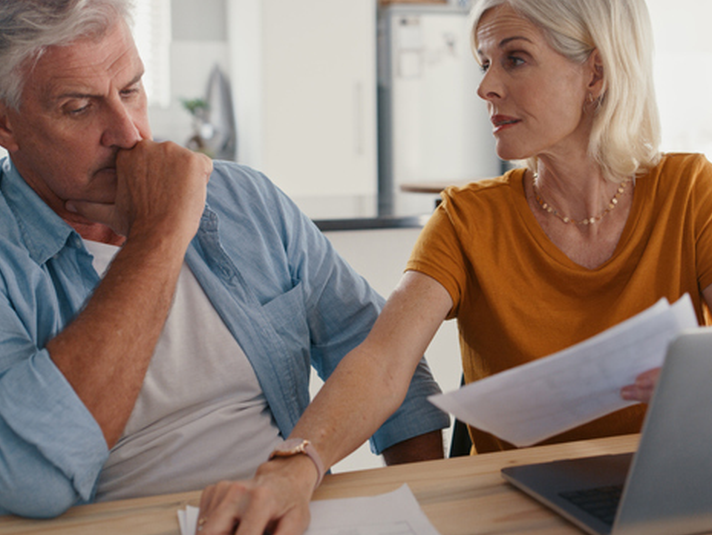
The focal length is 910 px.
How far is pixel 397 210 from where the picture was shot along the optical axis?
228cm

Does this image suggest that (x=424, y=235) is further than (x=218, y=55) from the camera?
No

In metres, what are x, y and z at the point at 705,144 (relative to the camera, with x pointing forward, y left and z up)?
(6.47, -2.55, 0.90)

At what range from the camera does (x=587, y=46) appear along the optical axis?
4.27 ft

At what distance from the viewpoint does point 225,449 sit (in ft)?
3.94

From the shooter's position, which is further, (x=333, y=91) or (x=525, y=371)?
(x=333, y=91)

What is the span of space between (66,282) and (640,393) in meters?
0.75

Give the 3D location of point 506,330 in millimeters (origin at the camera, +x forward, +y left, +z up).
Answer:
(1286, -215, -90)

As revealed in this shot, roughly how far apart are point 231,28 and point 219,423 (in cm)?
442

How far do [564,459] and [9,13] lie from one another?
2.70 feet

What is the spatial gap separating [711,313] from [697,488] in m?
0.63

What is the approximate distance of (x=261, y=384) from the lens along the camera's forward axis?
1.24 meters

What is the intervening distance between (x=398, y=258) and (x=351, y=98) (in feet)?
9.05

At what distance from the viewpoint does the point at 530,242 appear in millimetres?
1307

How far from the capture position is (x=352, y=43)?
187 inches

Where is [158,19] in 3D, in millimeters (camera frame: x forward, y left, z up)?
(5333, 1128, 1425)

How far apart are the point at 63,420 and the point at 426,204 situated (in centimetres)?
162

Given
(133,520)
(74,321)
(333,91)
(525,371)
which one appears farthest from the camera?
(333,91)

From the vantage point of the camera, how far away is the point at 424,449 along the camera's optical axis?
129cm

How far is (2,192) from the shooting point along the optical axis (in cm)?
123

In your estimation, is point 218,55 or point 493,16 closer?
point 493,16

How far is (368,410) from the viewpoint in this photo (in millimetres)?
1031

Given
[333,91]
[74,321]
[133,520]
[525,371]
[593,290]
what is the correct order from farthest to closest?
[333,91], [593,290], [74,321], [133,520], [525,371]
